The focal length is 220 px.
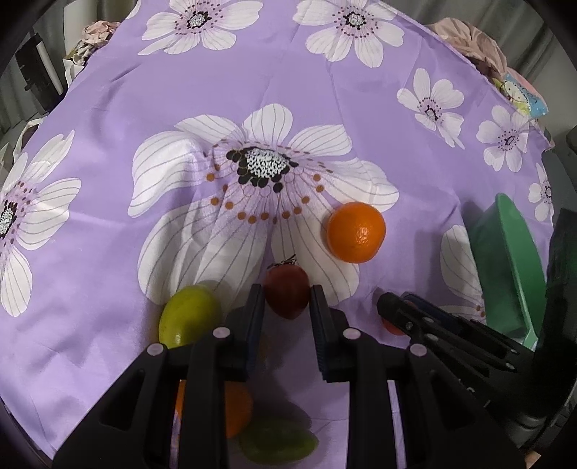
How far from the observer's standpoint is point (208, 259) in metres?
0.140

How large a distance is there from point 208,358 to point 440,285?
0.203 metres

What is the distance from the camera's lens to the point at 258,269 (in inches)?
5.84

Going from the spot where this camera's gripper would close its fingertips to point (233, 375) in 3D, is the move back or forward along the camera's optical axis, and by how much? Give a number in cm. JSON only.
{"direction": "back", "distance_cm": 6.5}

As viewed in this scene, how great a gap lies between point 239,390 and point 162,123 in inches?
9.28

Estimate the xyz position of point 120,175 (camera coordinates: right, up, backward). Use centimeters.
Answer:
(-14.6, 5.3, -14.6)

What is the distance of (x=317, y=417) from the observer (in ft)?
0.361

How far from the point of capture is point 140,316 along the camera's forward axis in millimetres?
89

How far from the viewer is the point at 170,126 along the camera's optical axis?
0.178m

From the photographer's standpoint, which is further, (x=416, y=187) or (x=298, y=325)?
(x=416, y=187)

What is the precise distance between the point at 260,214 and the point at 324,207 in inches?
1.95

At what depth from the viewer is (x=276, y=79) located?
26.7 centimetres

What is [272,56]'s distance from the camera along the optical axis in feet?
0.994

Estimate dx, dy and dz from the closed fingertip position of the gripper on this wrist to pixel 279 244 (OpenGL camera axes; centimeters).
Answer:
(-0.7, 2.8, -2.8)

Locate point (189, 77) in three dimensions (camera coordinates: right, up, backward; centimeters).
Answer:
(-14.1, 22.3, -22.8)

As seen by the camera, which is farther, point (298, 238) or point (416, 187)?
point (416, 187)

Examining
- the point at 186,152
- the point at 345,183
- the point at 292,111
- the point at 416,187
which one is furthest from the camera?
the point at 292,111

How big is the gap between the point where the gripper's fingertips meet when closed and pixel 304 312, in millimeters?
24

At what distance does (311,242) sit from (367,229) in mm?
44

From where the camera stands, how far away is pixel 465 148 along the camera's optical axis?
40.4 centimetres

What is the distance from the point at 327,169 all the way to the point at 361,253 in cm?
7.2

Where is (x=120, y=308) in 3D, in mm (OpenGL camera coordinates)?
(-95, -41, -93)

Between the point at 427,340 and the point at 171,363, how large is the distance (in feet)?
0.361

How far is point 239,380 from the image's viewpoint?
2.60 inches

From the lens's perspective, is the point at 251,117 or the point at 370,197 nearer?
the point at 370,197

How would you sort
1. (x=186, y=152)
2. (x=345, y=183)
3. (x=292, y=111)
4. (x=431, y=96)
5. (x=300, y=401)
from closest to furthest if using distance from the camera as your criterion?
1. (x=300, y=401)
2. (x=186, y=152)
3. (x=345, y=183)
4. (x=292, y=111)
5. (x=431, y=96)

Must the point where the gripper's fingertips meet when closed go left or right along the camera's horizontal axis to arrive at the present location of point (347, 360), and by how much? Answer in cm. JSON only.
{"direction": "right", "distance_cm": 2.1}
